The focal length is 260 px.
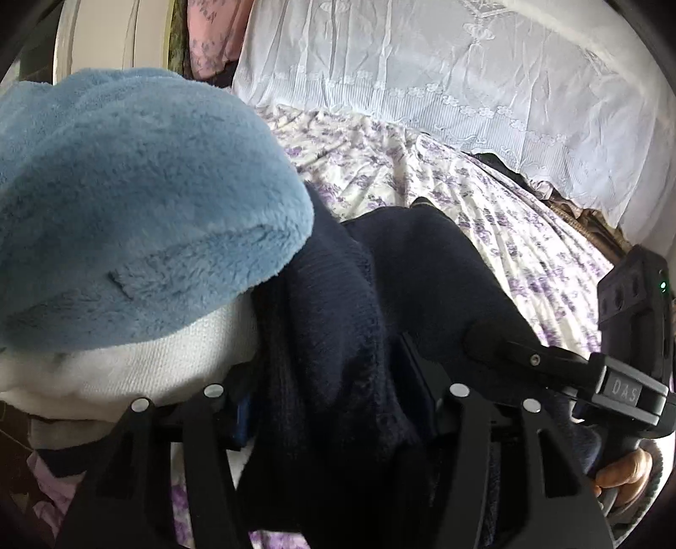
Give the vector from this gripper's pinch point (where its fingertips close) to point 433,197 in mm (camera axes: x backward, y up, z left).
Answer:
(-283, 175, -171)

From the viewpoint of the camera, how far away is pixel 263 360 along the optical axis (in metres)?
0.090

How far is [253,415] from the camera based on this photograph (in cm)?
7.3

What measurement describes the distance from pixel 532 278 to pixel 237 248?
433 millimetres

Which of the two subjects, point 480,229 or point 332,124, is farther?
point 332,124

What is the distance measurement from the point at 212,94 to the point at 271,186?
0.043m

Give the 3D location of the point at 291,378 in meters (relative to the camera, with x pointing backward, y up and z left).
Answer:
(-0.080, -0.033, 0.014)

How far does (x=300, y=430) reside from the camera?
0.229 feet

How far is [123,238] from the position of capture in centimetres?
4.4

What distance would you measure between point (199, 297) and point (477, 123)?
0.883m

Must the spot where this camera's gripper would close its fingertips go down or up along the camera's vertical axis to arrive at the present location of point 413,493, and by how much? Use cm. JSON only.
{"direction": "down", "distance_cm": 1.9}

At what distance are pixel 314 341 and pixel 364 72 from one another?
86.4 cm

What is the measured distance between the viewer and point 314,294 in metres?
0.090

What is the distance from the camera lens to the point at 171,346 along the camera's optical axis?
3.01 inches

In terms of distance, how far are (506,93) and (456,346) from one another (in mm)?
848

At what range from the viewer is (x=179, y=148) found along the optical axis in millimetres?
47

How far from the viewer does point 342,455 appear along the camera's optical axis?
64mm

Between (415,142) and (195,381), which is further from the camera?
(415,142)

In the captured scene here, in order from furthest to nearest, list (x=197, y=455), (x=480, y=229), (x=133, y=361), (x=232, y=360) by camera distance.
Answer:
(x=480, y=229) → (x=232, y=360) → (x=133, y=361) → (x=197, y=455)

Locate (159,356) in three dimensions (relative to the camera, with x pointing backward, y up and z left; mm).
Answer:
(-73, -28, 62)

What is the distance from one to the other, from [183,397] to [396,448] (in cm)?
7.4

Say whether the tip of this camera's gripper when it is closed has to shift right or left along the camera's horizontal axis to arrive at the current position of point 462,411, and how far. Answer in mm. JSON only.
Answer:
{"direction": "right", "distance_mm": 38}

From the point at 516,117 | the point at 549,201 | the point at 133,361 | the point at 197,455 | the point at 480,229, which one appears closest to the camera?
the point at 197,455

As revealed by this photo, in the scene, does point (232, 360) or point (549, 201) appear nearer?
point (232, 360)

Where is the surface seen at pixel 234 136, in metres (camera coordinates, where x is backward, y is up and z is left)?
(-0.057, 0.037, 0.026)

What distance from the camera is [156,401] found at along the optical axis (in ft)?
0.223

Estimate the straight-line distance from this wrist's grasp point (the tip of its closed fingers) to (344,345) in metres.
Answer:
0.046
